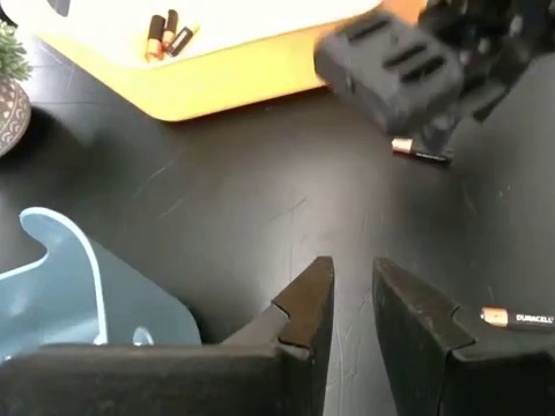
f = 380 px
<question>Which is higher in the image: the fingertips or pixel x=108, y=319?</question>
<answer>the fingertips</answer>
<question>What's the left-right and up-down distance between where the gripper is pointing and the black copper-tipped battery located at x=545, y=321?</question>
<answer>right 0.133 m and down 0.090 m</answer>
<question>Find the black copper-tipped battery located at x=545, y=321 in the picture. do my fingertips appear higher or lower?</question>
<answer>higher</answer>
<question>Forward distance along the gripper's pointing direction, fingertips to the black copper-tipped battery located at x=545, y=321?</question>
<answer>0.102 m</answer>
